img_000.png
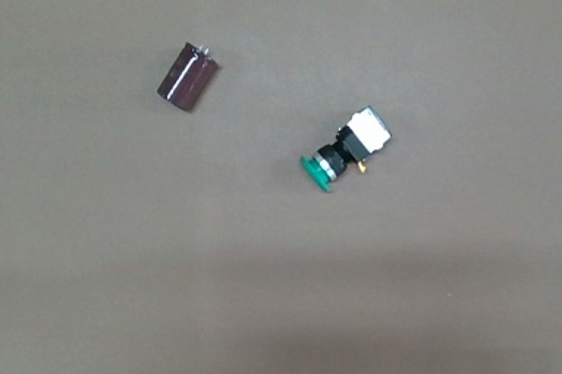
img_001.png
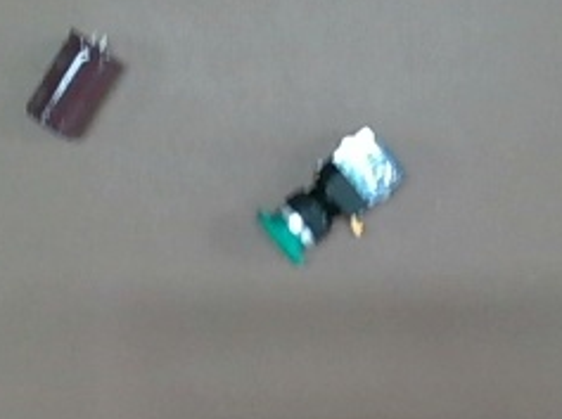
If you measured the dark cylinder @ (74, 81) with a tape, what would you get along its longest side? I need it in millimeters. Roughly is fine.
59 millimeters
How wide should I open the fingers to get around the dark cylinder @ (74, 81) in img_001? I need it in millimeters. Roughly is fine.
34 millimeters
